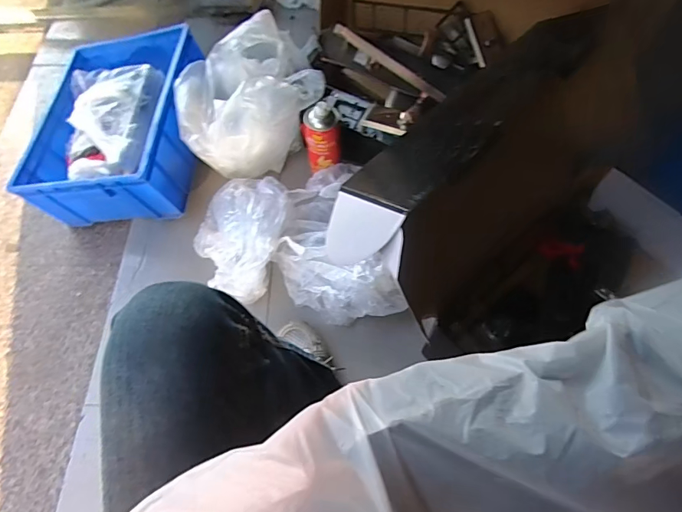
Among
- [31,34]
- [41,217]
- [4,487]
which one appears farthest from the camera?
[31,34]

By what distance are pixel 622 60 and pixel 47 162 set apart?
3.597 feet

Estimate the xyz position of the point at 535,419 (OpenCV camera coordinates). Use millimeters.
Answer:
(101, 85, 223)

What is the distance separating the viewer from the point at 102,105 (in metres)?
0.82

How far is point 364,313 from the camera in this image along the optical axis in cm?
73.0

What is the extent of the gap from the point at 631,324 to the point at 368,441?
184mm

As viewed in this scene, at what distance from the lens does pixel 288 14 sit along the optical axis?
116.6 centimetres

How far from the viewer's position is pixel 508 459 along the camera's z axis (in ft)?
0.71

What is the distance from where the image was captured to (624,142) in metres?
0.77

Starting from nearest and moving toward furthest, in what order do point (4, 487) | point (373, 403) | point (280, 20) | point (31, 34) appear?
point (373, 403)
point (4, 487)
point (280, 20)
point (31, 34)

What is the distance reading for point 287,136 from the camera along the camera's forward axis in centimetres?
86.2

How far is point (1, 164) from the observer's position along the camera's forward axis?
1.01 m

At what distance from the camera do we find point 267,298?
2.667 ft

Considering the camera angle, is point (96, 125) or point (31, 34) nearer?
point (96, 125)

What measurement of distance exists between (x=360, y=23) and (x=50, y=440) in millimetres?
1008

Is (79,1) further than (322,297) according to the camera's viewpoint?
Yes

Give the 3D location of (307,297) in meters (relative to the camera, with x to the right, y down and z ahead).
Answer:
(-0.059, 0.073, 0.762)

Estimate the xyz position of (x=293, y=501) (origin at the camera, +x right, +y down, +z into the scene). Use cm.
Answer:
(-2.1, 10.5, 18.4)

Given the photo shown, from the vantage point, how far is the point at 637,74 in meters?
0.72

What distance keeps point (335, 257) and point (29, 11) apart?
122.7cm

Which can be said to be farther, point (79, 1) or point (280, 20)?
point (79, 1)

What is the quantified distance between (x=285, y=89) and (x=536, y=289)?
0.58m

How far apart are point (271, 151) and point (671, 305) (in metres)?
0.73
